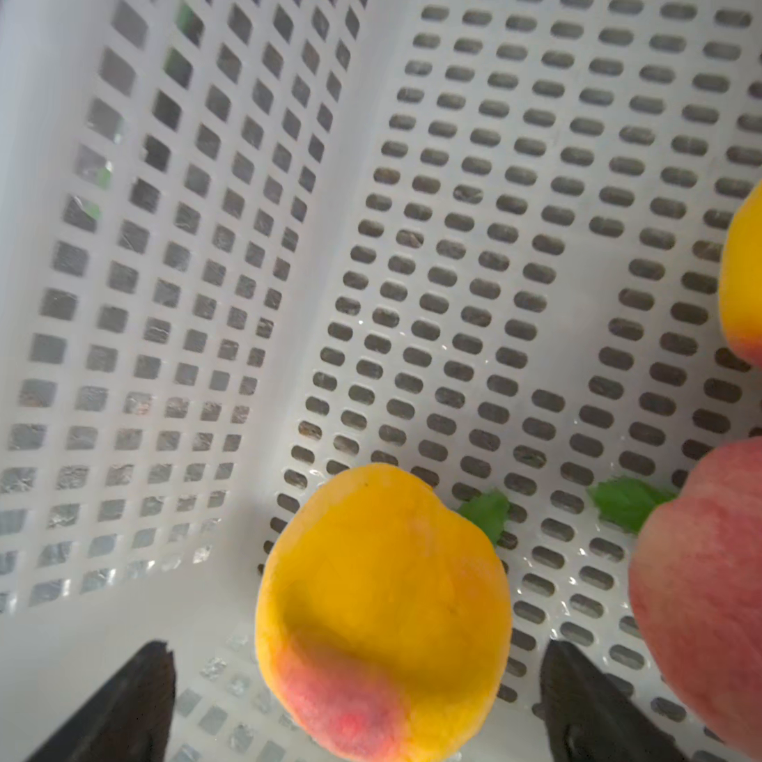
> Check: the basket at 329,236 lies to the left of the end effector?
Yes
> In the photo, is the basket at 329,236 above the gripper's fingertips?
Yes
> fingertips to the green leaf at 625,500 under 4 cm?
No
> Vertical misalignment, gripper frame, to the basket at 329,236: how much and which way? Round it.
6 cm up
